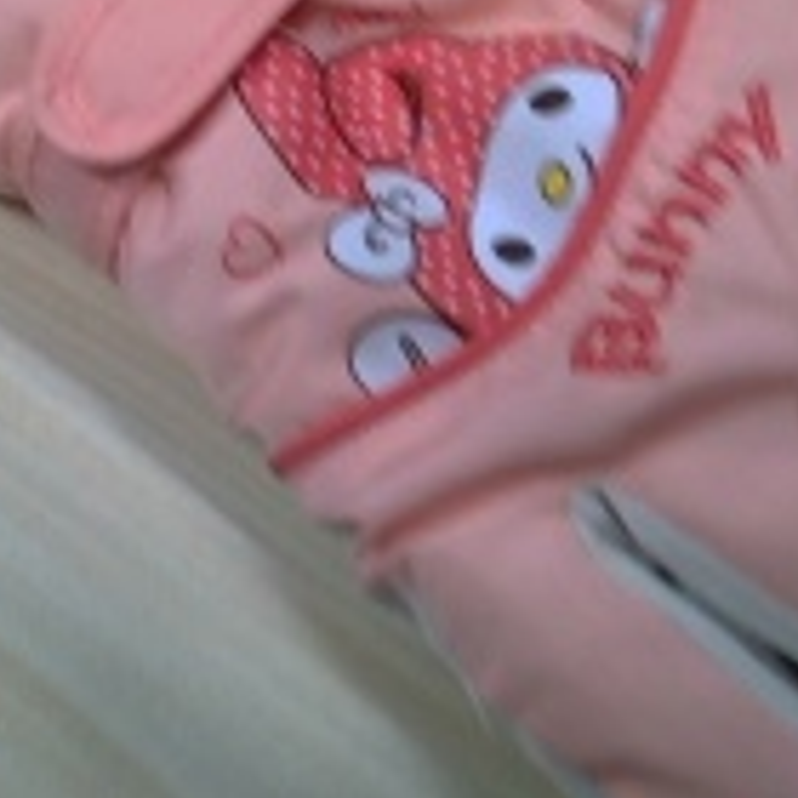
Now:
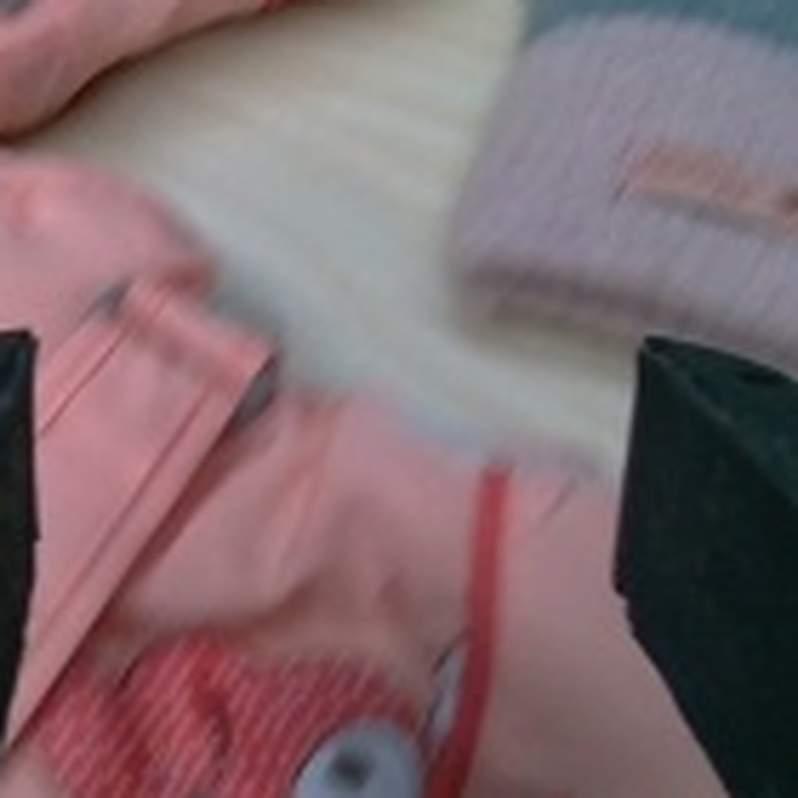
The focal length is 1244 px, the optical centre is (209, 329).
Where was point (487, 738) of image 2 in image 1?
[689, 51]
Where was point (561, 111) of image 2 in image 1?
out of view
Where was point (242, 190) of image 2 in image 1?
out of view
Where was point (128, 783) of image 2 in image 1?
[326, 137]
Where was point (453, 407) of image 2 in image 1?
out of view
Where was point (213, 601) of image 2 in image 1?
out of view
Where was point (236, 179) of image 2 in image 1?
out of view
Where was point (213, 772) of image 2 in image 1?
[408, 138]
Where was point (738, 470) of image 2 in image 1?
on the gripper
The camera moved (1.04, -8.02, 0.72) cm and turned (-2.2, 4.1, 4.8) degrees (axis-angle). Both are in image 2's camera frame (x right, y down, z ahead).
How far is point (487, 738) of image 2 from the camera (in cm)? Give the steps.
Match in image 1: (689, 51)
Lens distortion: small
Without the rotation = (689, 51) rotated by (2.2, -4.1, -4.8) degrees = (567, -27)
Disparity in y = -27 − 738 = -765 px
Pixels from centre = -27 − 329 = -356 px
Depth = (focal length × move down − pixels from centre × move ahead) / disparity = (1244 × (-8.02) − (-356) × 0.72) / (-765) = (-9976.88 − (-256.32)) / (-765) = -9720.56 / (-765) = 12.7 cm
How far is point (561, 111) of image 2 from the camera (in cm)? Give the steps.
Match in image 1: out of view, so can't triangulate
Depth ≈ 19.8 cm
